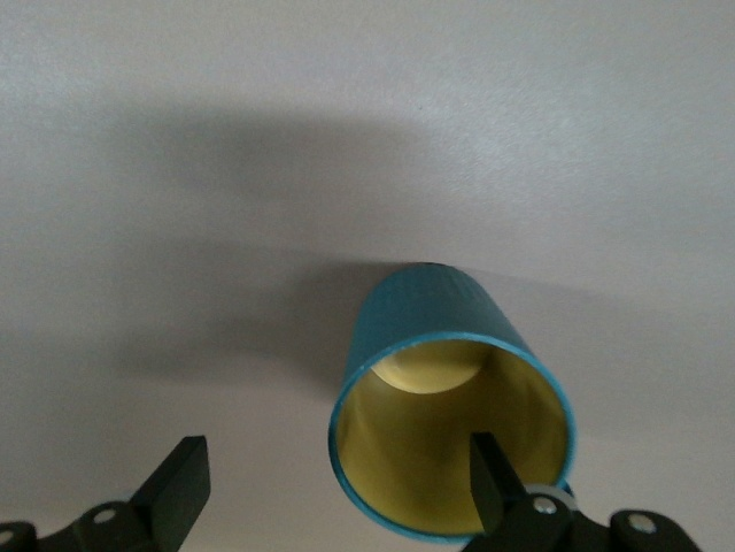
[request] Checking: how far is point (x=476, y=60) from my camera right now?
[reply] 191mm
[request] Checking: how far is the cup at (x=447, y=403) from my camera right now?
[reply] 230mm
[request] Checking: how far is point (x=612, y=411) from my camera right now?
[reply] 239mm
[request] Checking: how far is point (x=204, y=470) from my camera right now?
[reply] 147mm
